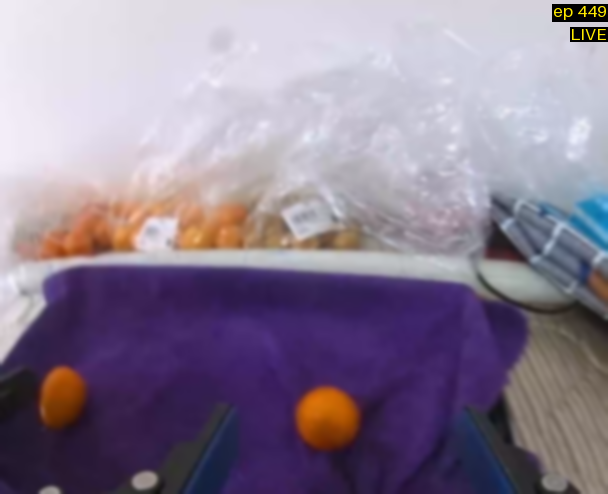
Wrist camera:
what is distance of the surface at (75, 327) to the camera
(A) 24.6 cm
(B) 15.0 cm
(A)
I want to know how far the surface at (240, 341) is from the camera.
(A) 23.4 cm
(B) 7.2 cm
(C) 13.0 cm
(A)
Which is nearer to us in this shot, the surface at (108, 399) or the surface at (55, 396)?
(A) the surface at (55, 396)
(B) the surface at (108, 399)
(A)
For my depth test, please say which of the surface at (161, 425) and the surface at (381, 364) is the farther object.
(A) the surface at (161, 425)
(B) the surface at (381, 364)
(B)
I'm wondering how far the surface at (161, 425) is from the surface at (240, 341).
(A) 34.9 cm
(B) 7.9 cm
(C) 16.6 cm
(B)
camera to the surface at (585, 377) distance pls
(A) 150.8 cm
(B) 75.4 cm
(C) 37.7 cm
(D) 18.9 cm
(D)
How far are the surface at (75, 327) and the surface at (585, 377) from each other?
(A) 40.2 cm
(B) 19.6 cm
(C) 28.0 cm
(A)
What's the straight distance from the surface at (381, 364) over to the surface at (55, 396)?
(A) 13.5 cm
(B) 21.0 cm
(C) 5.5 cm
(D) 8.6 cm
(B)
